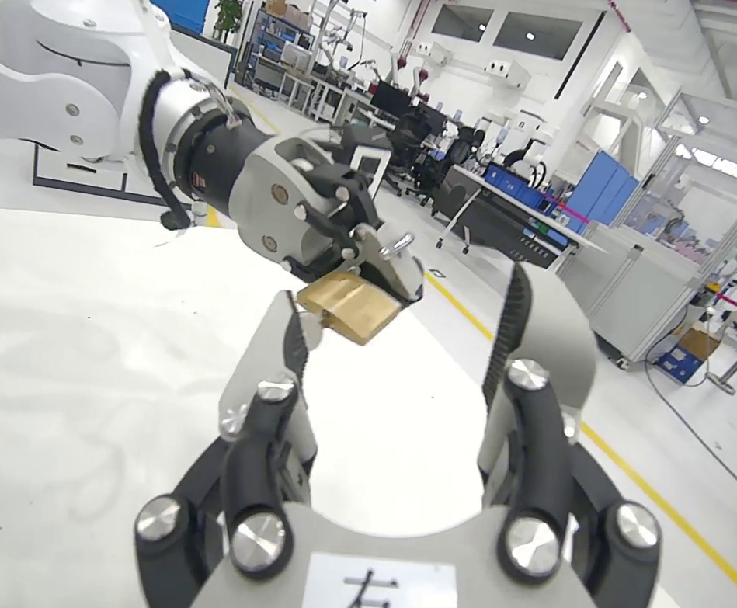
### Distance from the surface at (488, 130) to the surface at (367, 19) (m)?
3.38m.

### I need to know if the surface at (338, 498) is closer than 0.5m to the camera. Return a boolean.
True

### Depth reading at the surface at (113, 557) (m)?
0.23m.

